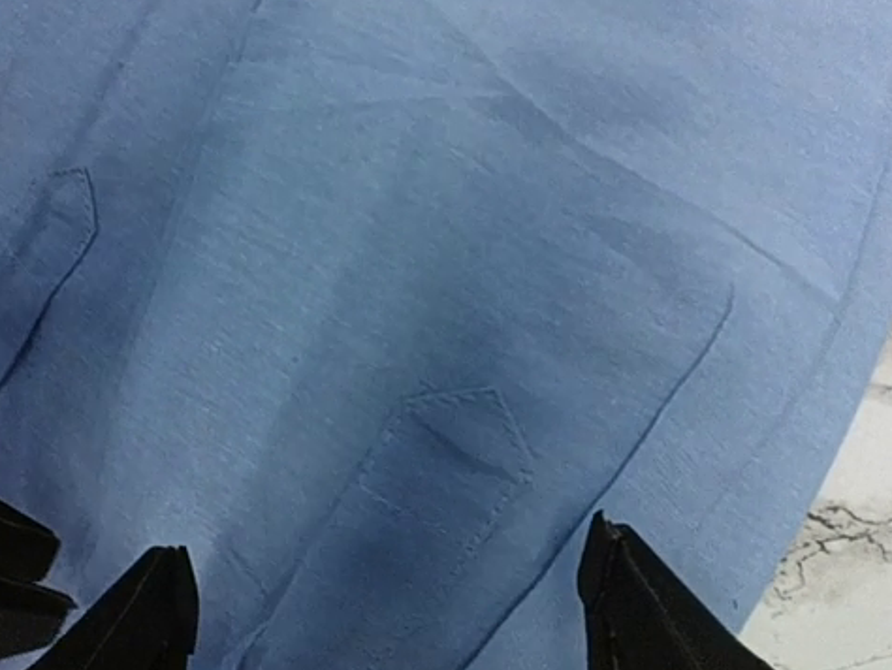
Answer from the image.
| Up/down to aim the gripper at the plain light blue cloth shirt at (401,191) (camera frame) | Up. |
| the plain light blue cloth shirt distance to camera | 133 mm. |
